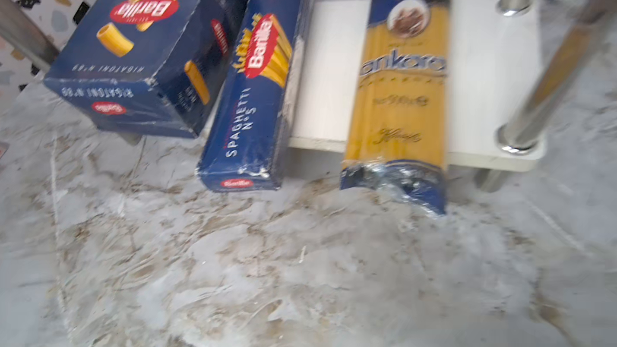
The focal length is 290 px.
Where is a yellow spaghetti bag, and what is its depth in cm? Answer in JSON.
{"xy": [393, 158], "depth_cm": 21.8}
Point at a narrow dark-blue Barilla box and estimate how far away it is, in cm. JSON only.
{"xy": [241, 162], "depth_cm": 23.6}
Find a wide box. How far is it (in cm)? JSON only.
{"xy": [137, 68], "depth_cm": 26.2}
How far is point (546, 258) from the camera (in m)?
0.256
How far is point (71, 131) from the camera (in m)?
0.455
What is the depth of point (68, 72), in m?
0.281
